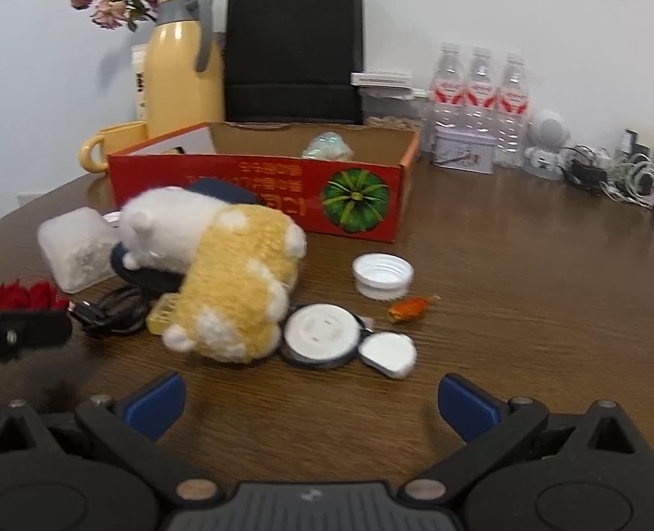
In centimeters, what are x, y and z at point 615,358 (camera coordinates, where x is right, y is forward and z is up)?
(19.8, 20.7, -6.0)

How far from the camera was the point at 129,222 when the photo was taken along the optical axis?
0.216m

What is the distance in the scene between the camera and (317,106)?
0.654m

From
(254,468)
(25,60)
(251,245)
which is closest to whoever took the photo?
(254,468)

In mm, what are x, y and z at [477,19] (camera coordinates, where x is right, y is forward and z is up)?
(293, 600, 477)

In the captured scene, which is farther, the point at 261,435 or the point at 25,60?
the point at 25,60

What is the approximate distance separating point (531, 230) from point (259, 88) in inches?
20.82

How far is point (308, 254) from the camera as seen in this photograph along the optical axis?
0.323 m

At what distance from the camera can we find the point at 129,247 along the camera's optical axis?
0.226 metres

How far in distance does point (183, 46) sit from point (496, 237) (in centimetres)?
53.3

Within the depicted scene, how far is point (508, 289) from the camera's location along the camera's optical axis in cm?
28.3

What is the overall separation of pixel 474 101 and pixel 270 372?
0.639m

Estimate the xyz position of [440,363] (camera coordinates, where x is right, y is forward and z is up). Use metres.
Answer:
(0.065, 0.210, -0.055)

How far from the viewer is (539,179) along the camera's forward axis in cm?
62.8

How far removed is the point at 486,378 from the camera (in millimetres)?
198

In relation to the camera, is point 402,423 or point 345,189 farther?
point 345,189

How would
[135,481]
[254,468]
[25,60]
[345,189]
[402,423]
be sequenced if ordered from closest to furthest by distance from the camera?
1. [135,481]
2. [254,468]
3. [402,423]
4. [345,189]
5. [25,60]

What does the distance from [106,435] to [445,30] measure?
2.616ft

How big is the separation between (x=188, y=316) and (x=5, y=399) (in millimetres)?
133

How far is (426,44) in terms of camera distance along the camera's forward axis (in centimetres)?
65.3

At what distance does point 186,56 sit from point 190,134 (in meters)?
0.138

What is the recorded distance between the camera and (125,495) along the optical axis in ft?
0.156

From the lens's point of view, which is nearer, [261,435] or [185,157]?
[261,435]
